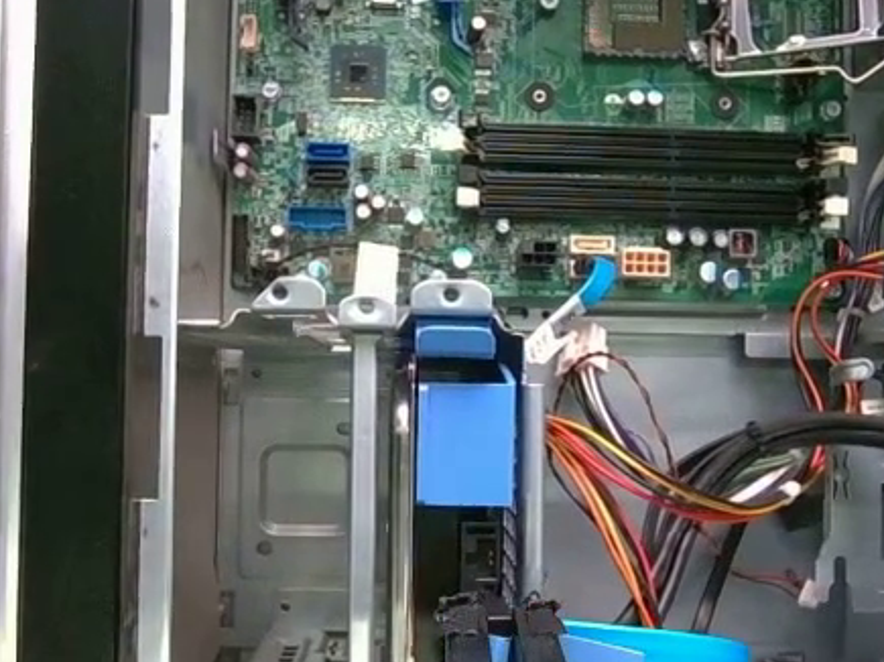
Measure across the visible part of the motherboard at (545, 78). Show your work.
Actual size ≈ 24.1 cm
Endpoints: (234, 78), (840, 78)
Size in pixels = 840 - 234 = 606 px
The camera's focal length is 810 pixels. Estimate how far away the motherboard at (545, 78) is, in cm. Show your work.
Distance = focal length * actual size / size in pixels = 810 * 24.1 / 606 = 32.2 cm
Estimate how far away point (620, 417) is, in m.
0.324
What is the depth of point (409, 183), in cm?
31.3
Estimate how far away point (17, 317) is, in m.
0.322
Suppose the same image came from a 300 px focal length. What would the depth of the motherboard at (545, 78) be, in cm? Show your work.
Distance = focal length * actual size / size in pixels = 300 * 24.1 / 606 = 11.9 cm
